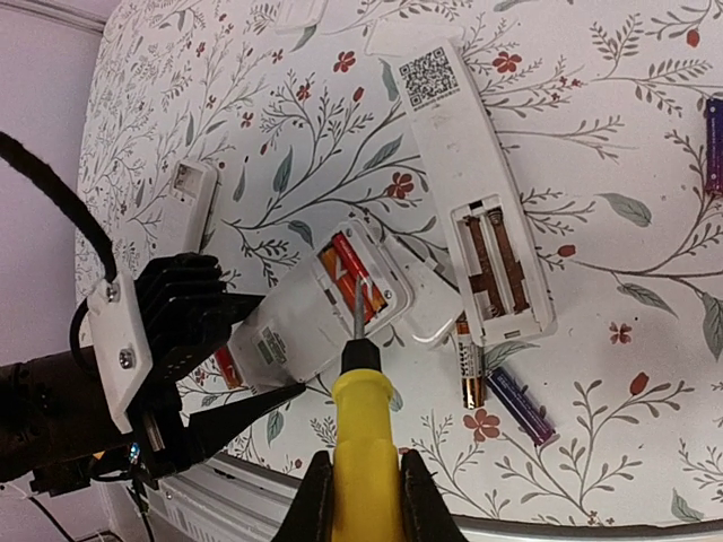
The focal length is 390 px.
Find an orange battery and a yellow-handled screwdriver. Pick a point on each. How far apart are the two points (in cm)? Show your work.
Orange battery: pixel (345, 251), depth: about 19.2 cm
Yellow-handled screwdriver: pixel (367, 488), depth: about 7.5 cm
Offset across the image: about 5.7 cm
Depth offset = 19.2 - 7.5 = 11.7 cm
Total distance = sqrt(offset across the image^2 + depth offset^2) = sqrt(5.7^2 + 11.7^2) = 13.0 cm
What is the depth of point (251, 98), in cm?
27.0
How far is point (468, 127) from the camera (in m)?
0.160
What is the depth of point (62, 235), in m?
0.531
